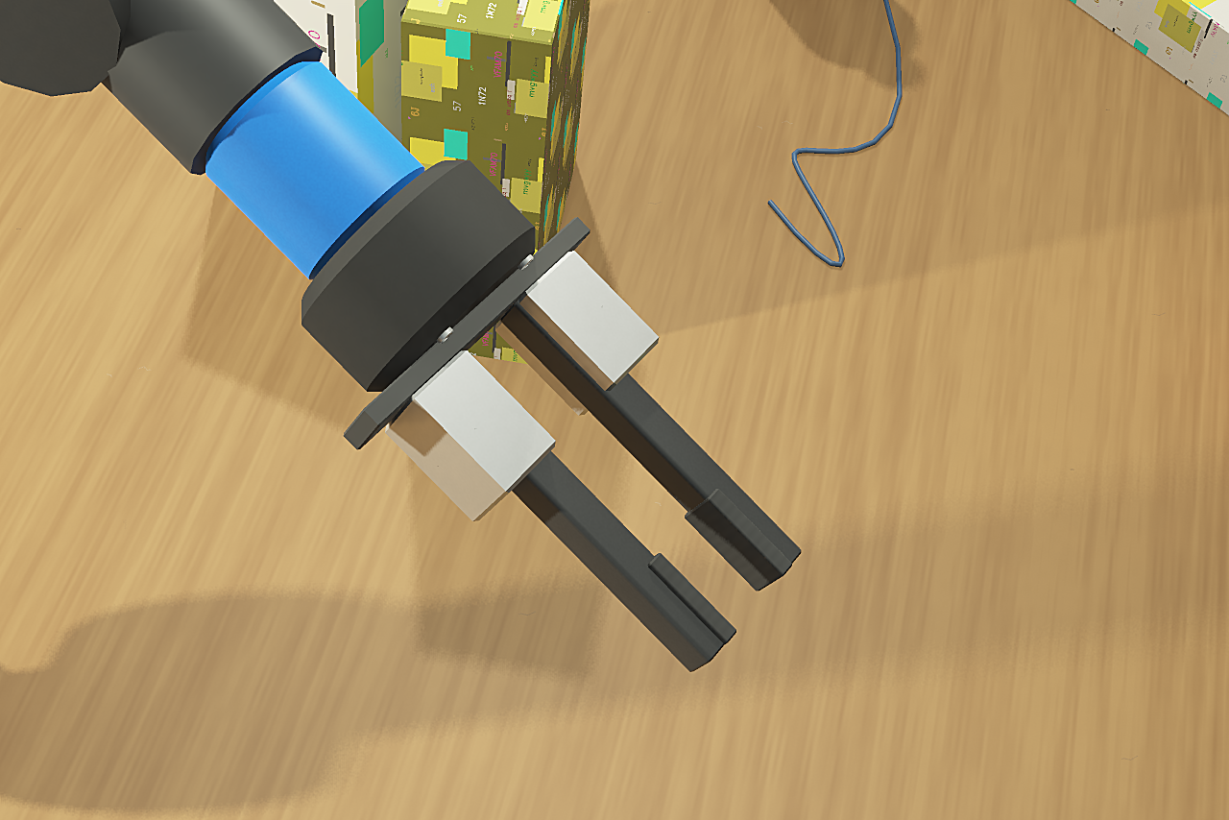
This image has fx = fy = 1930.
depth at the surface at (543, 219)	92.3cm
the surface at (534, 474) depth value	50.2cm
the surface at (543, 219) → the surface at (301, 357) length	14.7cm
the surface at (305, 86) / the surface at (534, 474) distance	11.7cm
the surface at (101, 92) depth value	107.9cm
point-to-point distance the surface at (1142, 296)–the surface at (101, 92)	58.5cm
